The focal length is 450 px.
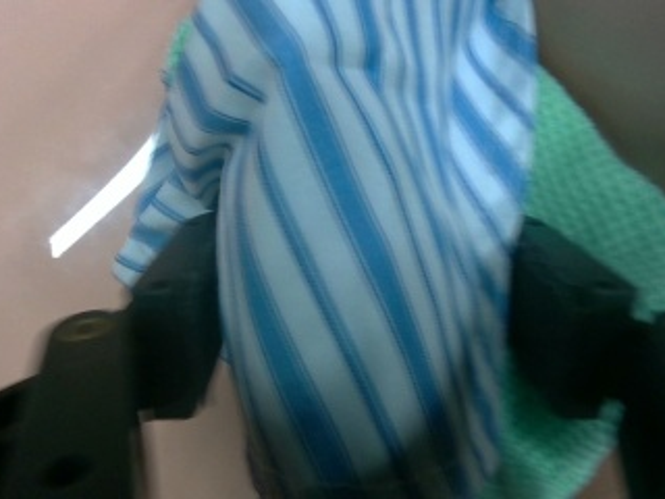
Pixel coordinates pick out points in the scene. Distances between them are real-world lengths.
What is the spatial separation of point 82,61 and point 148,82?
0.018 m

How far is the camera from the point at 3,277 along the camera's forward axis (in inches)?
4.55

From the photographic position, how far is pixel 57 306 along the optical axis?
116 mm

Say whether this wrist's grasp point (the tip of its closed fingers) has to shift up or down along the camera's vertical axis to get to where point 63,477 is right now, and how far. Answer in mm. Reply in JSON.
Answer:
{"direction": "down", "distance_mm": 18}

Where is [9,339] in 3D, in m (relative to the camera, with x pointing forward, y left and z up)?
(0.117, 0.085, -0.024)

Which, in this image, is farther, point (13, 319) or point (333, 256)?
point (13, 319)

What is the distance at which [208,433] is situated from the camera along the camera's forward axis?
0.375 ft

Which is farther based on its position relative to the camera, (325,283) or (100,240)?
(100,240)

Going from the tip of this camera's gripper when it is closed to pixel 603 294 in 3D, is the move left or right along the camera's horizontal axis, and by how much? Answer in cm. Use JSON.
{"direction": "right", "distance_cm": 3.4}

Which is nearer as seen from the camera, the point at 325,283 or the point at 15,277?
the point at 325,283

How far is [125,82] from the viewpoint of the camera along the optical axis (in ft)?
0.368

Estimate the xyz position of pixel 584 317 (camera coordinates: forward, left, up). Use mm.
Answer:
(70, -39, -10)

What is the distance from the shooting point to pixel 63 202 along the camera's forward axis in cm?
11.4

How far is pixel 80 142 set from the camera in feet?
0.372

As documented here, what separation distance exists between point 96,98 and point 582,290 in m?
0.116

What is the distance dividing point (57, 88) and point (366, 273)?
98 millimetres

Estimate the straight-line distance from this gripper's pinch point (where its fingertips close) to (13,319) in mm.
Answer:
93

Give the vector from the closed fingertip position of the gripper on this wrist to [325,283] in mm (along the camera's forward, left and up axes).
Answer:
(-48, 9, 3)

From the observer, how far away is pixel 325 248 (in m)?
0.065

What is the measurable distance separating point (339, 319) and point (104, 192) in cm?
8.0

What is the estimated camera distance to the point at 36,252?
0.115 meters

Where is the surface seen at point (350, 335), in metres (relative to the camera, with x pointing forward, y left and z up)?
(0.066, -0.003, -0.013)

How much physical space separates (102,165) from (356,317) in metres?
0.084

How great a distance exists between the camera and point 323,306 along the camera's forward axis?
2.58 inches
